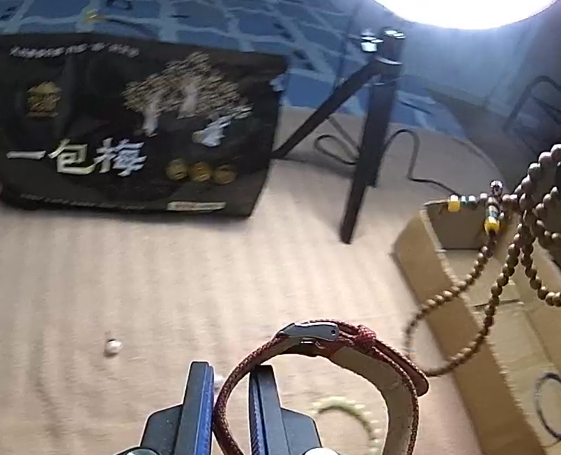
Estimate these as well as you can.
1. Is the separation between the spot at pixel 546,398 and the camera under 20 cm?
nope
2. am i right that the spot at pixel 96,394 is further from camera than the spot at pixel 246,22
nope
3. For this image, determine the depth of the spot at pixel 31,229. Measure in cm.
30.8 cm
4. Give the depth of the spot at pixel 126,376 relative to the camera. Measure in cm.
25.3 cm
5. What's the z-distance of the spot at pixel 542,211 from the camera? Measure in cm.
15.4 cm
